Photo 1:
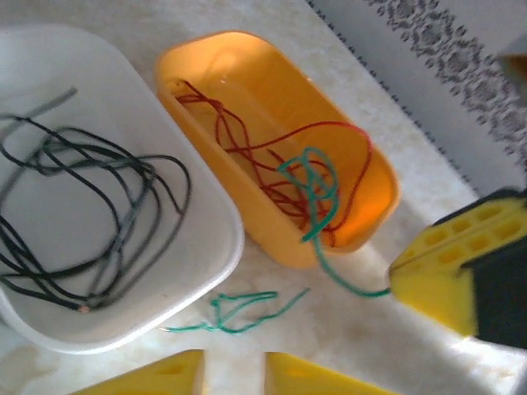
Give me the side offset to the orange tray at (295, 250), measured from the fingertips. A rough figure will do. right 51 millimetres
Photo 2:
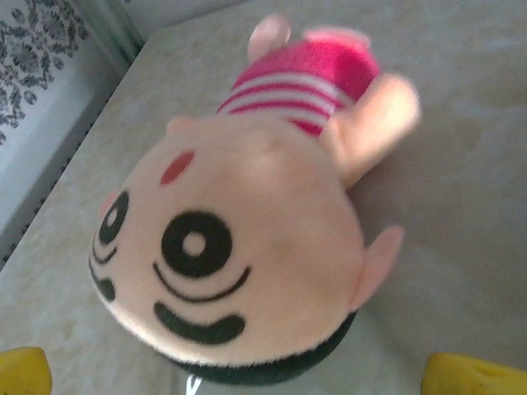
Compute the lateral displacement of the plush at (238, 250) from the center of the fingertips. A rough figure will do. right 1 millimetre
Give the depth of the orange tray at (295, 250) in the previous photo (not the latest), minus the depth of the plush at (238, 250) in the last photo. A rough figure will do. 206 millimetres
